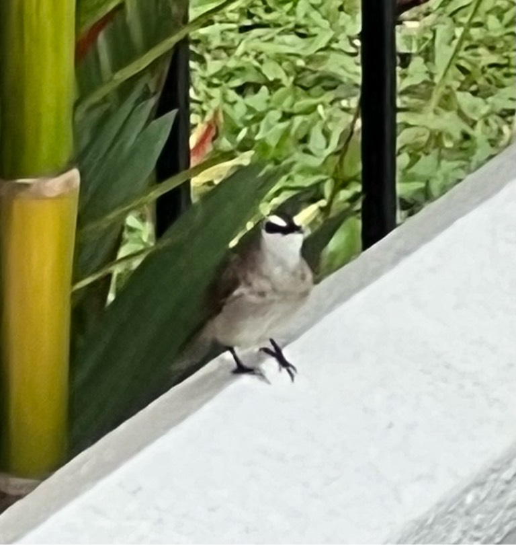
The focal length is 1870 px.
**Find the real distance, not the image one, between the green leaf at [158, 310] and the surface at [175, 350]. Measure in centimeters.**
5 centimeters

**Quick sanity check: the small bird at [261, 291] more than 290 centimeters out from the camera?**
nope

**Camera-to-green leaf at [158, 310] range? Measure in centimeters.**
137 centimeters

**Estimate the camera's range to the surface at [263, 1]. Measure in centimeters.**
140 centimeters

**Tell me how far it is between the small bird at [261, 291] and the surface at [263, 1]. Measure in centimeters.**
22 centimeters

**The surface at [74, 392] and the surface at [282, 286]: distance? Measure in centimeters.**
17 centimeters

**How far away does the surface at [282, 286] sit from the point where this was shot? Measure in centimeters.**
134 centimeters

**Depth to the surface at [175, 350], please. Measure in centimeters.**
140 centimeters

